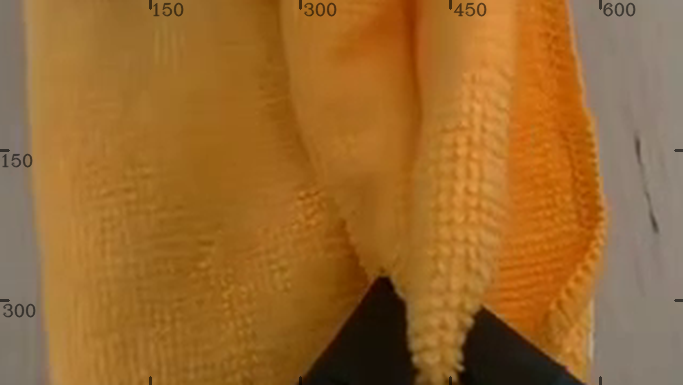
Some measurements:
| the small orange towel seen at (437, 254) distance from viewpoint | 9.0 centimeters |
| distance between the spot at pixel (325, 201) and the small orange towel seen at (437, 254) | 3.4 centimeters |
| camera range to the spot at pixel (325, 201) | 12.0 centimeters |
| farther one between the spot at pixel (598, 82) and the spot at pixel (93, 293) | the spot at pixel (598, 82) |
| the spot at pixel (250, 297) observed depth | 11.6 centimeters |
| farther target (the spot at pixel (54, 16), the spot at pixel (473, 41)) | the spot at pixel (54, 16) |
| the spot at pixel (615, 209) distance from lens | 14.0 centimeters |
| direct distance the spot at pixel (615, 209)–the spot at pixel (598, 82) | 2.7 centimeters |
